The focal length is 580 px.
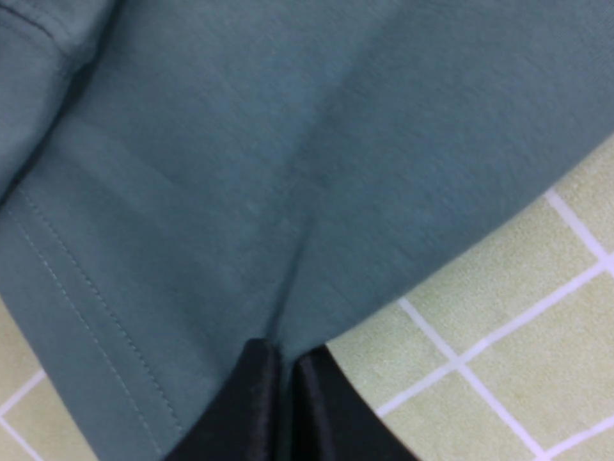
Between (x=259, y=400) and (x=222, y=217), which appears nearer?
(x=259, y=400)

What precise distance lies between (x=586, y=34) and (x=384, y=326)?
0.089 metres

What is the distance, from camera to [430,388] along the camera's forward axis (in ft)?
0.567

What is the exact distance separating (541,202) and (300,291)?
0.218 feet

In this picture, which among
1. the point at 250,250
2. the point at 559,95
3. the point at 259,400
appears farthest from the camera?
the point at 250,250

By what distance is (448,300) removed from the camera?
164 millimetres

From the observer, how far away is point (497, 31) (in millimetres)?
140

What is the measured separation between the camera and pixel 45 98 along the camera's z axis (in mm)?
155

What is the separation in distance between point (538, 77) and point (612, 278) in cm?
5.8

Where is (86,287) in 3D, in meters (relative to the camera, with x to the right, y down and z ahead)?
(-0.065, 0.017, 0.167)

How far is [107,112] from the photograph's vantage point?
163mm

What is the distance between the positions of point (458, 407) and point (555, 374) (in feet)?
0.093

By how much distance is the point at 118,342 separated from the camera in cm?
16.6

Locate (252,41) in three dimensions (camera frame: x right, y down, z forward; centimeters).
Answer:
(-1.4, -5.0, 15.2)

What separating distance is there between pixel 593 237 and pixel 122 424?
0.142 metres

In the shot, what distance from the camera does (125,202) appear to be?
0.549ft

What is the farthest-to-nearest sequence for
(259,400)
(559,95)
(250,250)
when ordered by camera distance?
(250,250) → (559,95) → (259,400)

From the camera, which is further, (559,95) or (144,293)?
(144,293)

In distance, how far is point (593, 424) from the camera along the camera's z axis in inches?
6.65

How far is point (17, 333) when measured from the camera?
19.0 cm

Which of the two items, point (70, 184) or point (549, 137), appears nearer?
point (549, 137)

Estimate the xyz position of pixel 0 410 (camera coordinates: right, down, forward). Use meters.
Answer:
(-0.109, 0.064, 0.200)

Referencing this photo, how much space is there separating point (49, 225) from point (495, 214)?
0.414 ft
